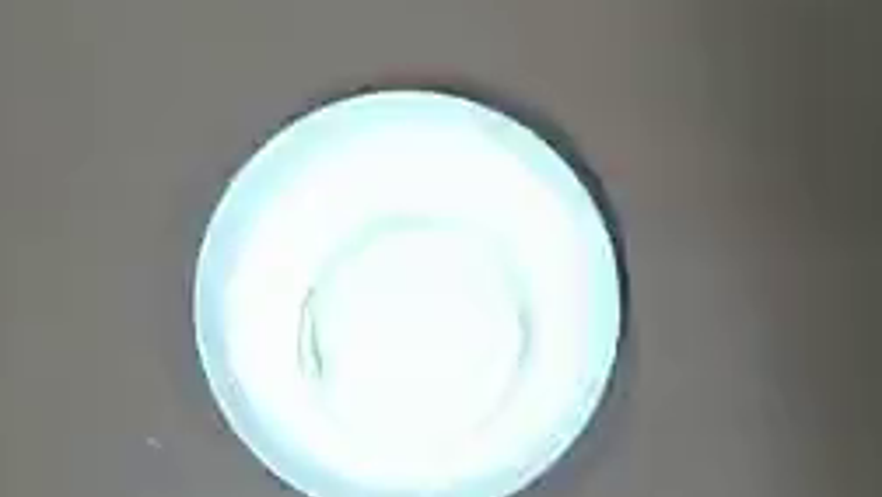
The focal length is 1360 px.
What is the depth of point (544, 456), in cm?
58.6
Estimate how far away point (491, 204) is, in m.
0.60
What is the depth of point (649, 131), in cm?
59.3
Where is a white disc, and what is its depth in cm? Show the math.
Position in the image: (411, 316)
Edge pixels: (197, 306), (621, 306)
Span in the image = 621 − 197 = 424 px
Real span ≈ 18.6 cm
Distance = focal length × real span ÷ span in the image = 1360 × 18.6 ÷ 424 = 59.7 cm
